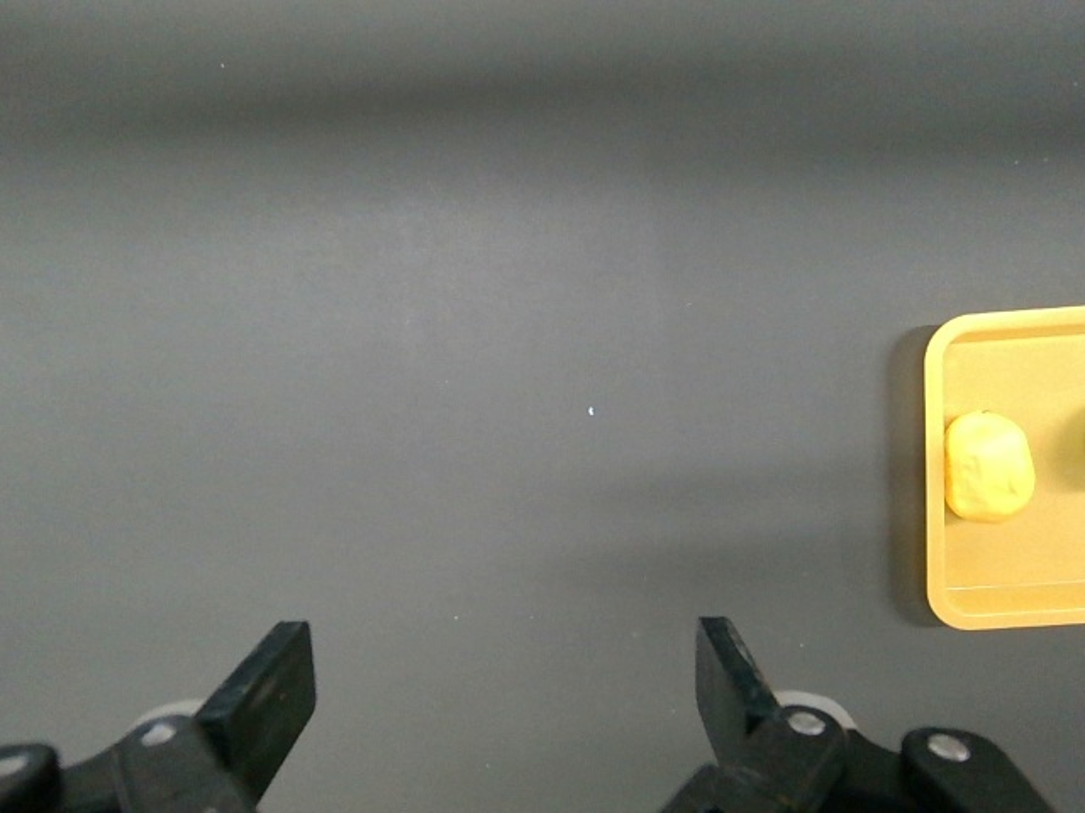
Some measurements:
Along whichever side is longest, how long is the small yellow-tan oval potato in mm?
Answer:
In the real world, the longest dimension of the small yellow-tan oval potato is about 86 millimeters.
